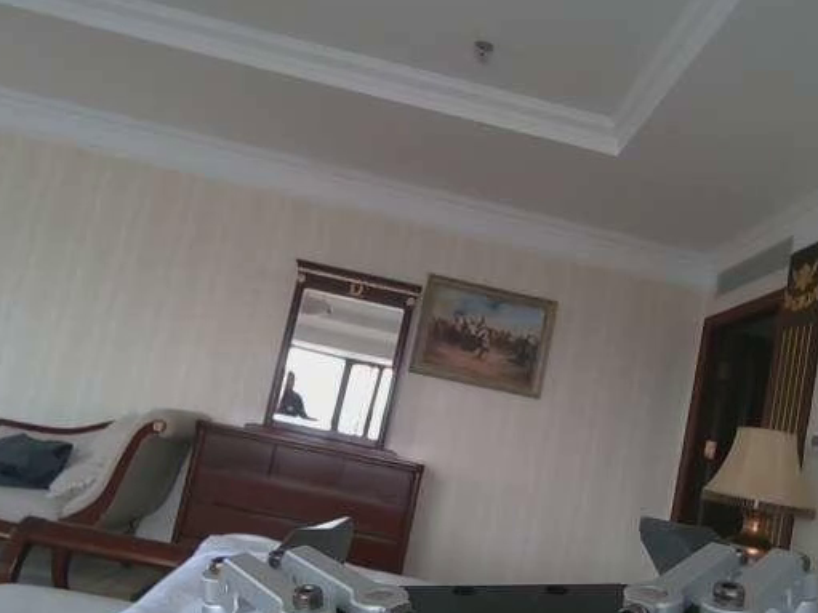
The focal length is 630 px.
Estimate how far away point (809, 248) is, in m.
2.949
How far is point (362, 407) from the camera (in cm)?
368.6
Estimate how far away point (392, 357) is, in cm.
372.3
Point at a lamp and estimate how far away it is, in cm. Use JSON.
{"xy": [761, 474], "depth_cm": 248.1}
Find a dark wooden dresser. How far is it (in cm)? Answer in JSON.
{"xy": [260, 480], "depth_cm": 315.5}
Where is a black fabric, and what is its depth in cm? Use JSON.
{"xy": [10, 461], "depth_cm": 294.0}
